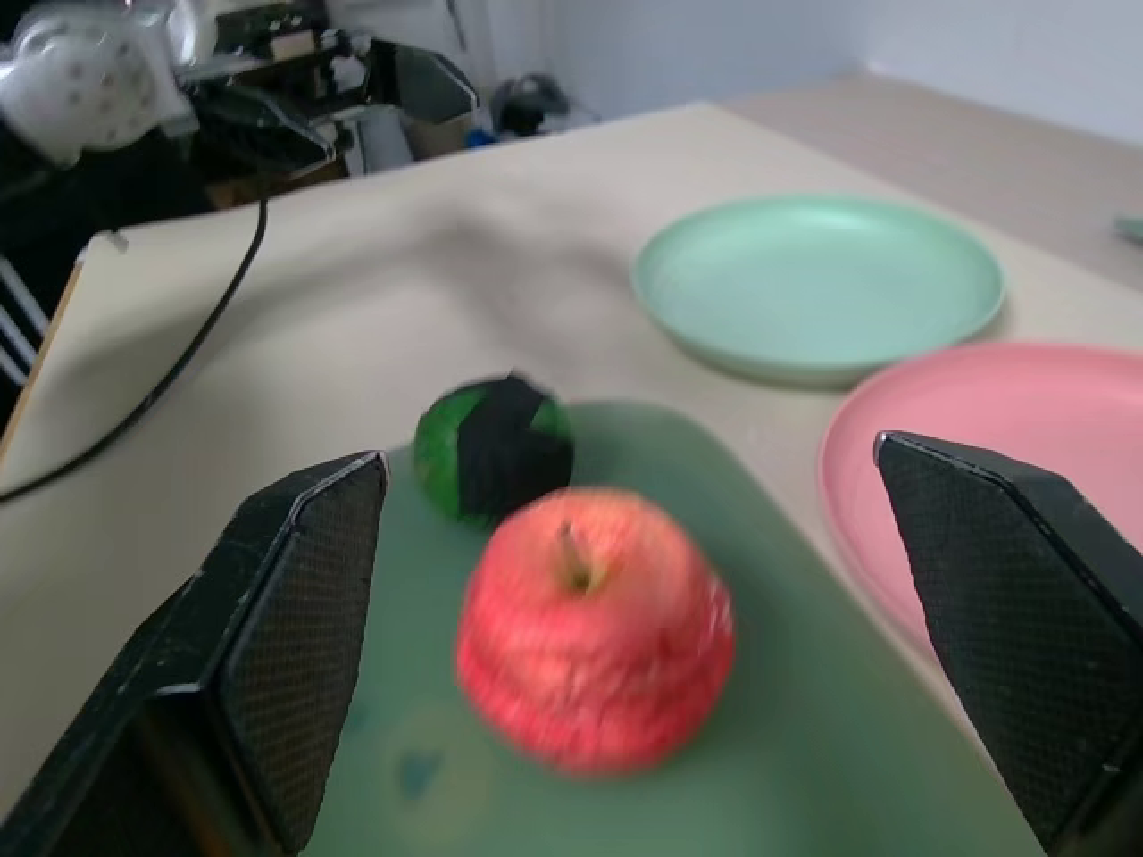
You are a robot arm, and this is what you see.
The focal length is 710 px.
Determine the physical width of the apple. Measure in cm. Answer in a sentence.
I'd say 7.4 cm.

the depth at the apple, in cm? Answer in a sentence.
It's 17.8 cm away.

